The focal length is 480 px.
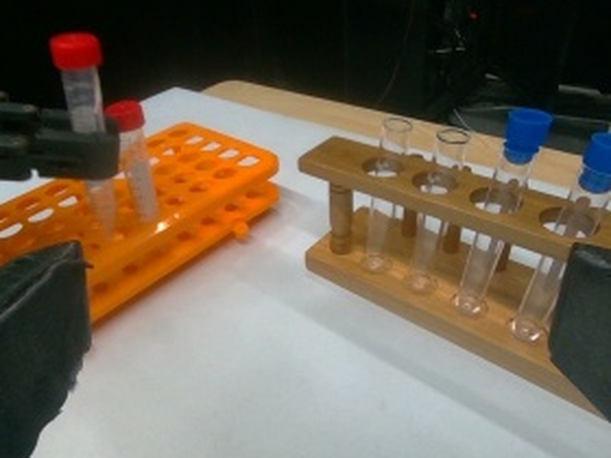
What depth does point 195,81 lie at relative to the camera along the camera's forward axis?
5.053 ft

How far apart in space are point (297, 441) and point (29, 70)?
1.086 metres

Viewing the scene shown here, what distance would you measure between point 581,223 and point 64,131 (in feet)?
0.783

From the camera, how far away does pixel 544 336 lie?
0.816ft

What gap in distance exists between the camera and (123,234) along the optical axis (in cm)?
28.7

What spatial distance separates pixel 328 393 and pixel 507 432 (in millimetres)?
84

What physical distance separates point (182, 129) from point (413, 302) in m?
0.251

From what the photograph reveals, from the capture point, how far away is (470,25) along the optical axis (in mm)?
1952

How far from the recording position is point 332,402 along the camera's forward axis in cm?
24.0

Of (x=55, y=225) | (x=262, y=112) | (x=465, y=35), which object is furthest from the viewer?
(x=465, y=35)

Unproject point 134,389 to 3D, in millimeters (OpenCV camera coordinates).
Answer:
(-94, 88, 252)

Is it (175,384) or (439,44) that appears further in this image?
(439,44)

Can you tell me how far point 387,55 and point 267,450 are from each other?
1507 mm

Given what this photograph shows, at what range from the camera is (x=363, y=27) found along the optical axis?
4.950 feet

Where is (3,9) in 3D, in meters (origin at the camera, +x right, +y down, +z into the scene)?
(-0.613, -0.446, 0.915)

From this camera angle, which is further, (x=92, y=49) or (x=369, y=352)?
(x=369, y=352)

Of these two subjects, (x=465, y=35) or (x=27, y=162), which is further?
(x=465, y=35)

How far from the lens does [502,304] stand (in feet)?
0.877

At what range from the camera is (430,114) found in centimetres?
180.0

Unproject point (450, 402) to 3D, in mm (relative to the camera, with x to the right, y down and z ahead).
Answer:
(71, 85, 238)

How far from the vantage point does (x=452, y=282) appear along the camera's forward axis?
0.928 feet

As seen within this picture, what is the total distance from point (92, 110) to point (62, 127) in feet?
0.084

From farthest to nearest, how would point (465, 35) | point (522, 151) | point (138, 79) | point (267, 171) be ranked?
point (465, 35) > point (138, 79) > point (267, 171) > point (522, 151)
